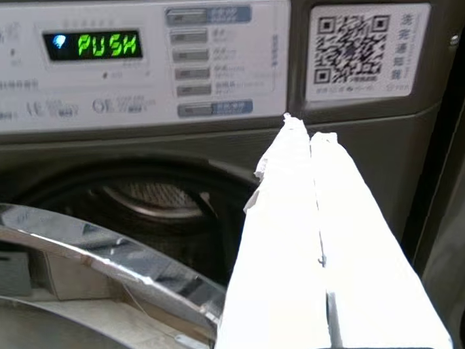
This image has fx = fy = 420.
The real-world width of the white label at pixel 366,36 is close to 4 in.
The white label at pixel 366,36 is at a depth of 13 in.
